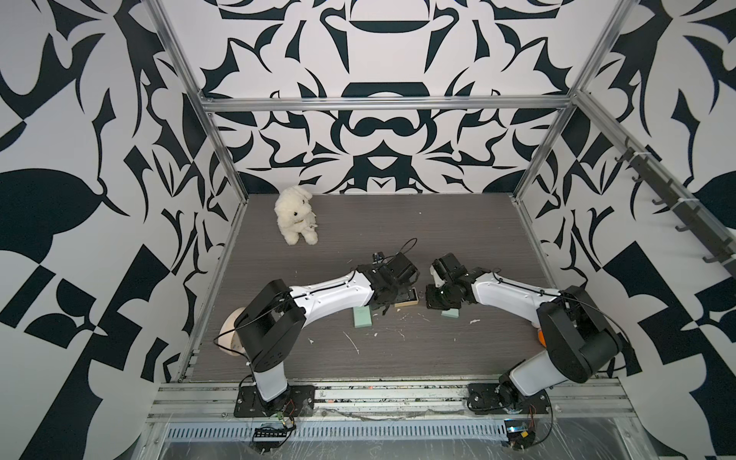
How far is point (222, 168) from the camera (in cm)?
111.7
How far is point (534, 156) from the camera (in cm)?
112.2
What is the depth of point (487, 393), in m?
0.76
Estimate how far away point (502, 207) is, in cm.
123.6
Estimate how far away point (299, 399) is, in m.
0.76
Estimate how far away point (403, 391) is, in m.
0.78
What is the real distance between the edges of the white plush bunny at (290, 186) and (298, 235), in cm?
17.9
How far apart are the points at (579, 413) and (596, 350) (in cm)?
43.6
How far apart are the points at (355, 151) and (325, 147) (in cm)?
11.4
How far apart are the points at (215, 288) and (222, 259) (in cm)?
11.9
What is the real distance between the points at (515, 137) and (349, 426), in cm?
107.1
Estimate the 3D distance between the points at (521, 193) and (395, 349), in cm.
85.5
